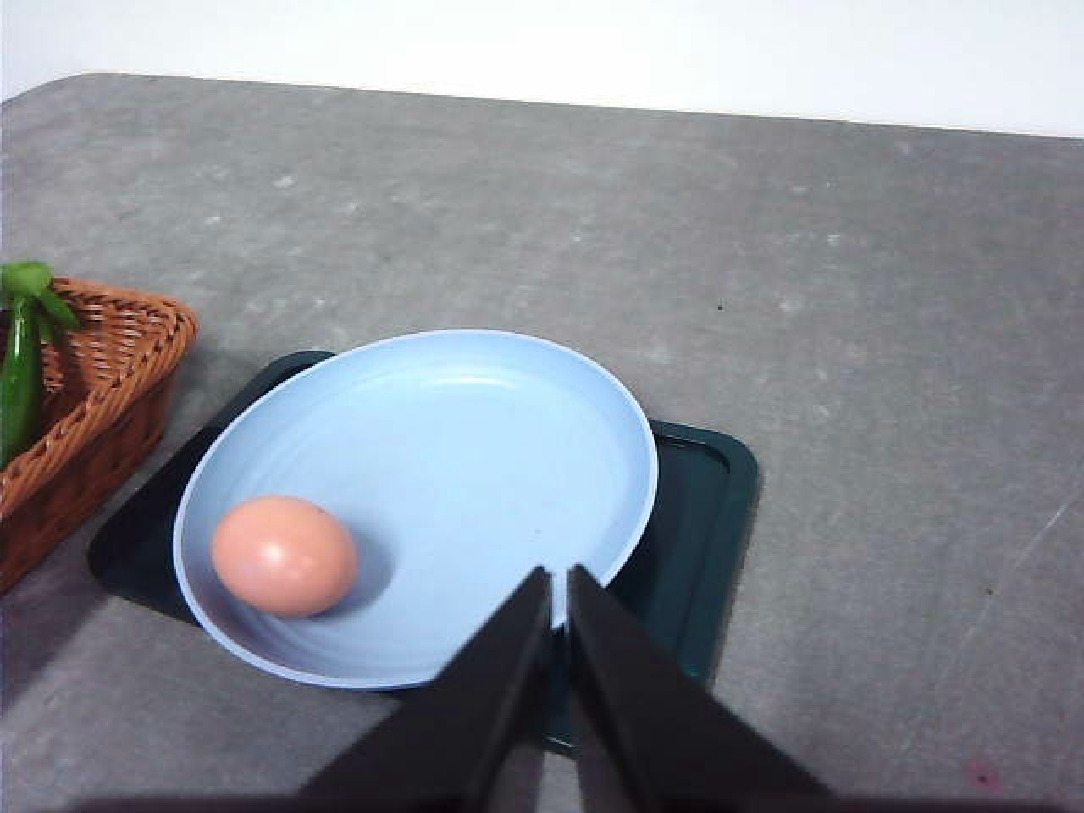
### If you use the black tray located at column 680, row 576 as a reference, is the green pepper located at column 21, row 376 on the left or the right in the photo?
Left

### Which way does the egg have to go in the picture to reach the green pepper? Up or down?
Up

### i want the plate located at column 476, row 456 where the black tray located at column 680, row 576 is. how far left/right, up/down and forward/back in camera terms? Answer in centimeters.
8.8cm to the right, 4.5cm down, 5.1cm back

